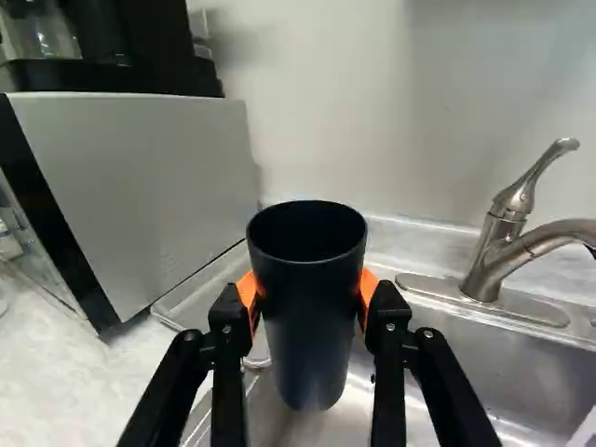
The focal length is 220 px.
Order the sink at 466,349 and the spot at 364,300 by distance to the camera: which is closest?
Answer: The spot at 364,300 is the nearer one.
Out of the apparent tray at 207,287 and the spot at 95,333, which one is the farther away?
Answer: I think the apparent tray at 207,287.
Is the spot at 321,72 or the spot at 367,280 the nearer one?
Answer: Should be the spot at 367,280.
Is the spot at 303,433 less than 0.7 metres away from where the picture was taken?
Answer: Yes.
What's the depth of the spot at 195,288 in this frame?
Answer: About 0.401 metres from the camera.
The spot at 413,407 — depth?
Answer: Maybe 0.381 metres.
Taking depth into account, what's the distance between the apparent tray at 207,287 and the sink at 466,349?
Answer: ~0.452 metres
